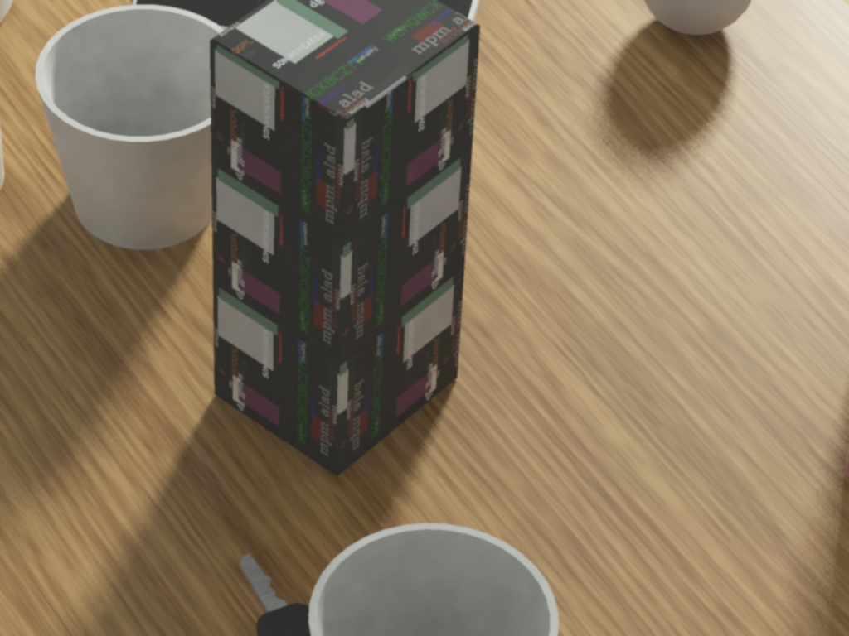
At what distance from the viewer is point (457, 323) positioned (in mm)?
1313

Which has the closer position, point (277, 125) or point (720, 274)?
point (277, 125)

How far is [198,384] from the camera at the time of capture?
1.331m

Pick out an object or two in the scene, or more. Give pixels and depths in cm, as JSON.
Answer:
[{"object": "cup", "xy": [133, 96], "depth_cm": 141.1}]

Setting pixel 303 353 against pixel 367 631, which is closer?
pixel 367 631

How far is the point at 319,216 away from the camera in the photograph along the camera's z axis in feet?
3.951

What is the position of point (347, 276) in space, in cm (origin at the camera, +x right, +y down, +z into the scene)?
(-3.0, -1.6, 121.8)

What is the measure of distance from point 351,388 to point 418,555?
0.112 metres

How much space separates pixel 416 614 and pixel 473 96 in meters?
0.202

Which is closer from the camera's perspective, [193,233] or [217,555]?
[217,555]

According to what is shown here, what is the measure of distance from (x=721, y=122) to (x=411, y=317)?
0.822 ft

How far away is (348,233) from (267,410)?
0.425ft

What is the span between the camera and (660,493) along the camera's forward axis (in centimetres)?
129.7

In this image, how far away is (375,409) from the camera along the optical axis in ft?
4.244

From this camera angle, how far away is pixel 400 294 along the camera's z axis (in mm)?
1261

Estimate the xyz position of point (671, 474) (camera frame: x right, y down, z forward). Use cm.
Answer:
(10.2, 6.5, 130.5)

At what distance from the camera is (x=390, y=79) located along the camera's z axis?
3.861ft

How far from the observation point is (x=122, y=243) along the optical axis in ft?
4.548
